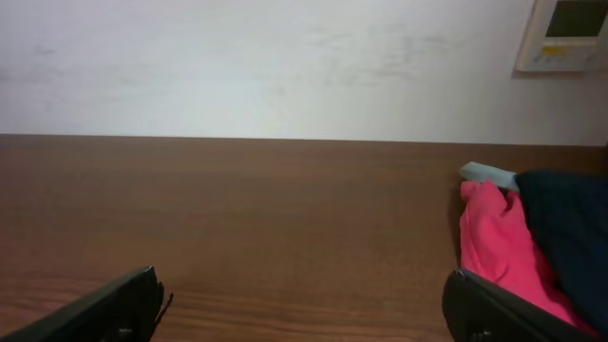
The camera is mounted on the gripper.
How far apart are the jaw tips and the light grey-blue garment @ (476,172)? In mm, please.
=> 424 millimetres
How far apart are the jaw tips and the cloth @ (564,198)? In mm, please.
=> 380 millimetres
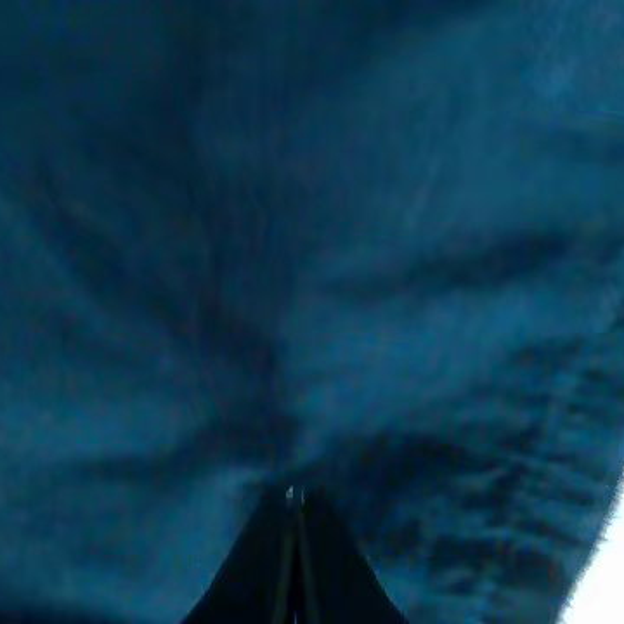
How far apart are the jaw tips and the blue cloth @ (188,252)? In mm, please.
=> 52 millimetres
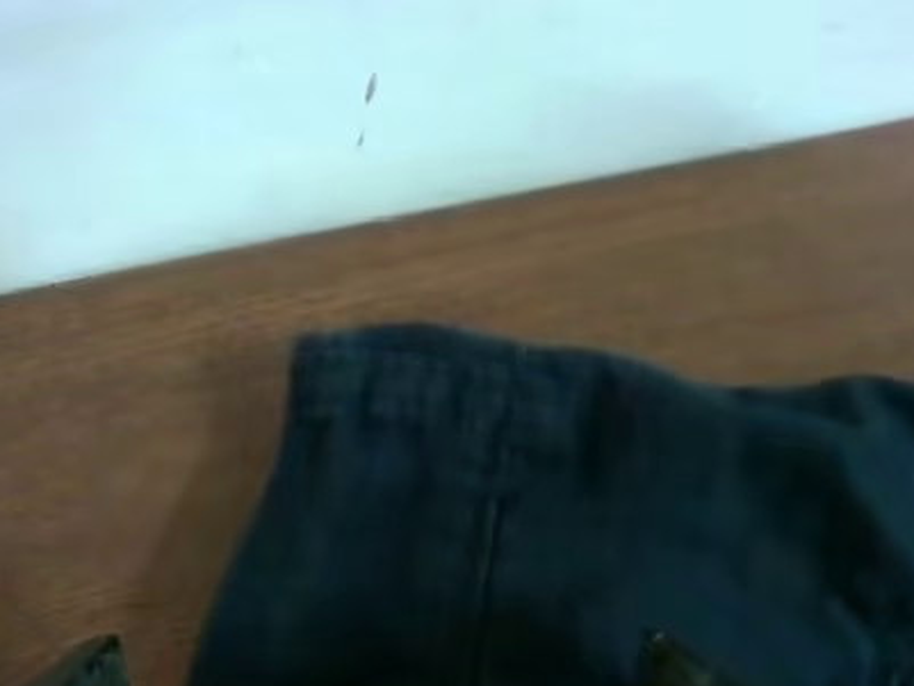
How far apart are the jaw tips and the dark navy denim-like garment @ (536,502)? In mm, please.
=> 44 millimetres
